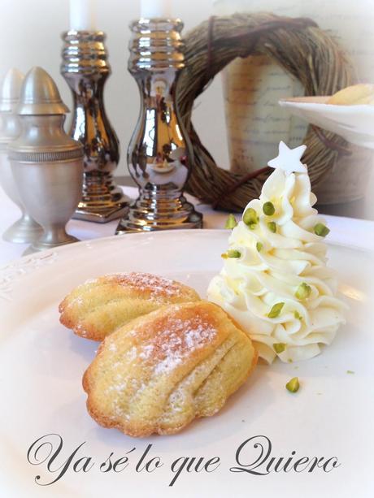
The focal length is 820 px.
Next: overall length of the white cream rosette. Reply in plain English. The longest measurement of the white cream rosette is around 0.079 m.
will need to grip the white fondant star, how wide is it
Reply in plain English. To grasp the white fondant star, the gripper must open about 0.015 m.
Which is the closer of the two, the white cream rosette or the golden brown cake at <167, 369>? Reply in plain English. The white cream rosette and the golden brown cake at <167, 369> differ in depth, and the closer of them is the golden brown cake.
What would you say the width of the white cream rosette is? Reply in plain English. In reality, the white cream rosette is 0.051 m wide.
Judging by the image, how wide do you think the golden brown cake at <167, 369> is? Reply in plain English. The physical width of the golden brown cake at <167, 369> comes out to 0.042 m.
